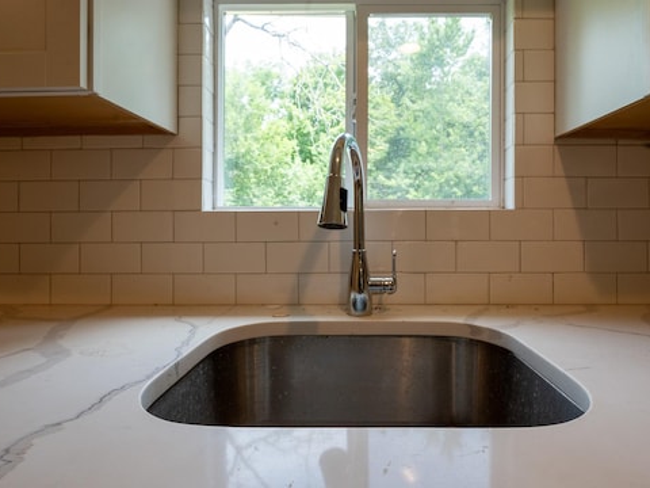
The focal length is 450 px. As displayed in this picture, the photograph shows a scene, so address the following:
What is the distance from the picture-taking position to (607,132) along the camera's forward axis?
3.60 ft

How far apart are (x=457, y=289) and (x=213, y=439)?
856 millimetres

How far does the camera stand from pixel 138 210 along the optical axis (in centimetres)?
122

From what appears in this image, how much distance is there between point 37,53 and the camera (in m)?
0.84

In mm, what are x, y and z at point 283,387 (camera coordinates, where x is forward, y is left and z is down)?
(1028, 92, 324)

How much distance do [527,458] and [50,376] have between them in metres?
0.63

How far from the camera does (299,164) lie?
1312 mm

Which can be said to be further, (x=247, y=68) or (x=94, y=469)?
(x=247, y=68)

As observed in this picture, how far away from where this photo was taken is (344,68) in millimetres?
1297

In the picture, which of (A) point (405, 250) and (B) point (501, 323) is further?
(A) point (405, 250)

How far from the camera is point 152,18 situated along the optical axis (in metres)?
1.08

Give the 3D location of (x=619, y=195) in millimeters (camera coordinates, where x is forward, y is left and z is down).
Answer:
(1144, -775, -126)

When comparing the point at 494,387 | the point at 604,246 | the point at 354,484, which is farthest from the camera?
the point at 604,246

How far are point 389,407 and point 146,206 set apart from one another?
2.62ft

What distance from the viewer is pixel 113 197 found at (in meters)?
1.22

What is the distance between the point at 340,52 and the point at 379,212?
496 mm

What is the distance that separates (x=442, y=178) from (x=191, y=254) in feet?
2.38

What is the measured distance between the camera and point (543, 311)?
1.09 m

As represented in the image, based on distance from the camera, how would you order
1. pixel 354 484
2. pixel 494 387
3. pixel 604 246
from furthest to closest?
1. pixel 604 246
2. pixel 494 387
3. pixel 354 484

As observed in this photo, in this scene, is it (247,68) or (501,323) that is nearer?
(501,323)

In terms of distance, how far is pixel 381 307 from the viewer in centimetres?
115

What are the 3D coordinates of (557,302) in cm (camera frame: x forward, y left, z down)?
(116, -61, 16)

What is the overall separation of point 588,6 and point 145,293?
1272 mm
